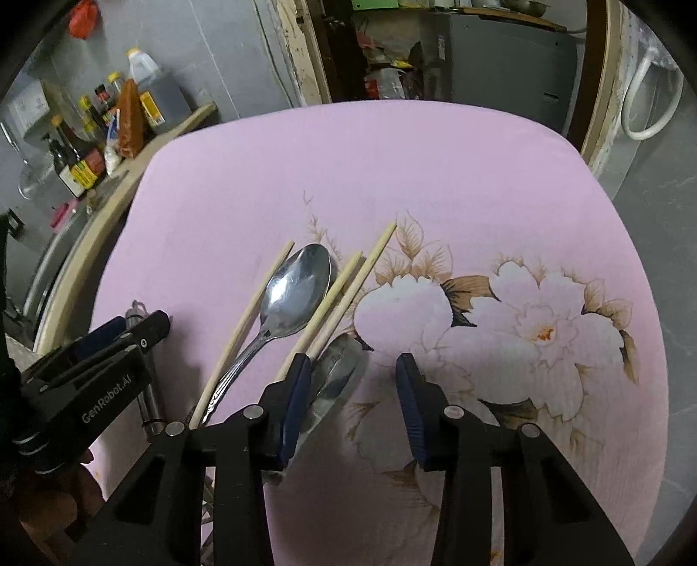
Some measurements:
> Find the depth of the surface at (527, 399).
9.0 centimeters.
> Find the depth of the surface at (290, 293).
12.4 centimeters.
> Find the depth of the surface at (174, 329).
14.0 centimeters.
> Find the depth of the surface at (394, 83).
106.0 centimeters.
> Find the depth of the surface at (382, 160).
17.6 centimeters.
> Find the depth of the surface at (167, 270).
16.4 centimeters.
